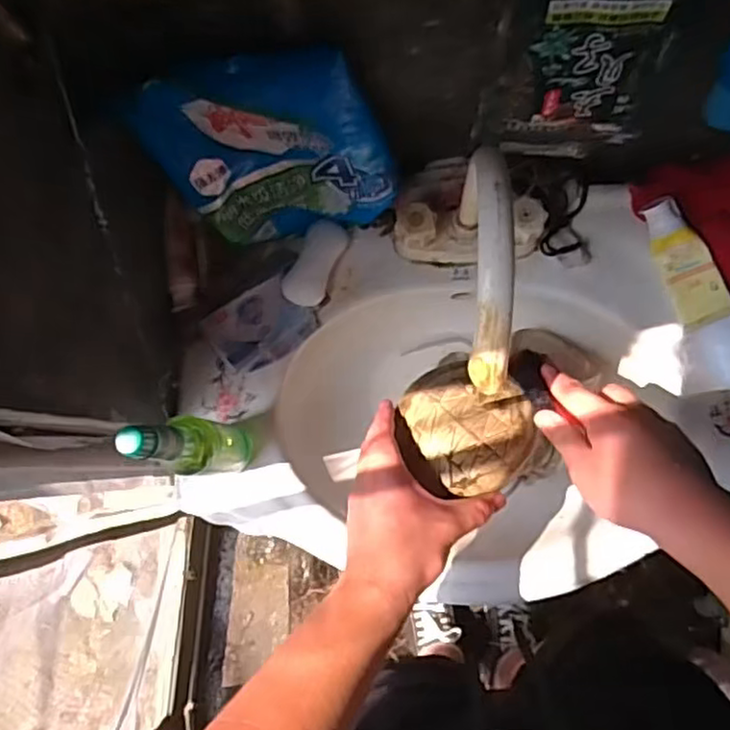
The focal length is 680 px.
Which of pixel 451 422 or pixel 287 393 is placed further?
pixel 287 393

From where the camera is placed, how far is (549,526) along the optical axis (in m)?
0.664

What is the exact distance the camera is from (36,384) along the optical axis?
444mm

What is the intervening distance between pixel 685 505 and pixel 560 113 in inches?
9.86

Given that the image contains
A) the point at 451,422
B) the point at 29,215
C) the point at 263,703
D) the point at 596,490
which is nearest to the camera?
the point at 263,703

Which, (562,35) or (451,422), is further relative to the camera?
(451,422)

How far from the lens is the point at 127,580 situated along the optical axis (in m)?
1.430

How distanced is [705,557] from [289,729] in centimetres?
26.4

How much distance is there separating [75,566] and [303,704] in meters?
1.258

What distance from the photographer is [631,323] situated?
66.2 centimetres

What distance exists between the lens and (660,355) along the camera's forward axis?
2.110 ft

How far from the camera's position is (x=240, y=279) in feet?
2.255

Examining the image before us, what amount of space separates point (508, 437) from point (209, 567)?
95.1cm

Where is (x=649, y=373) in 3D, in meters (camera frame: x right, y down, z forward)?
(0.275, 0.008, 0.654)

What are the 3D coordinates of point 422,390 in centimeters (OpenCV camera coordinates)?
(4.9, 2.2, 58.2)

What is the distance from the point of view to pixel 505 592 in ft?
2.042

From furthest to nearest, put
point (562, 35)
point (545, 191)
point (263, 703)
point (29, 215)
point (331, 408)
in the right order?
point (331, 408), point (545, 191), point (29, 215), point (263, 703), point (562, 35)

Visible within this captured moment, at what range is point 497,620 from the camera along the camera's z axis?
123.8 cm

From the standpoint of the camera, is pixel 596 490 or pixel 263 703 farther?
pixel 596 490

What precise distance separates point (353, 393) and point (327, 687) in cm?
38.8

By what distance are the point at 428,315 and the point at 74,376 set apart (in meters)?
0.383

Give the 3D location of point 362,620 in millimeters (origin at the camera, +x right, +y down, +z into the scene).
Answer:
(-1, 158, 417)

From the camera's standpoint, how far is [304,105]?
489 millimetres
